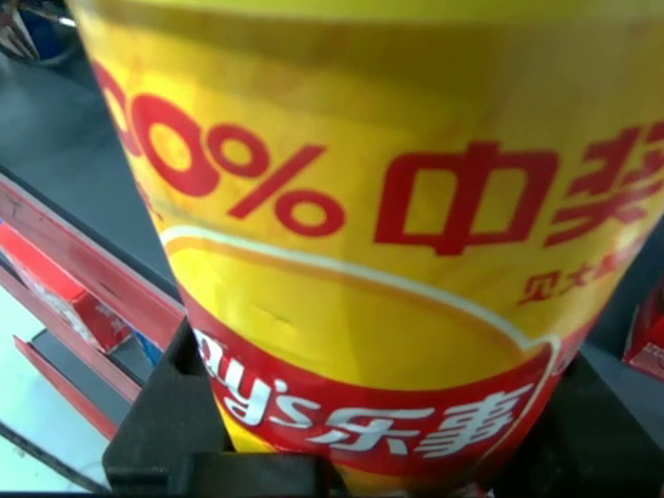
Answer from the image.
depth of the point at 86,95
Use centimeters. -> Roughly 45.0 cm from the viewpoint.
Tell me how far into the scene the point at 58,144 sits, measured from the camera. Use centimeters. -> The camera is 39.6 cm from the point at 58,144.
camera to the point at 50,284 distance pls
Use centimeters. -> Around 61.6 cm.
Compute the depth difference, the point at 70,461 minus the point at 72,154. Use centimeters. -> About 61.3 cm.
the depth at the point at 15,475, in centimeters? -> It's about 99.6 cm away.
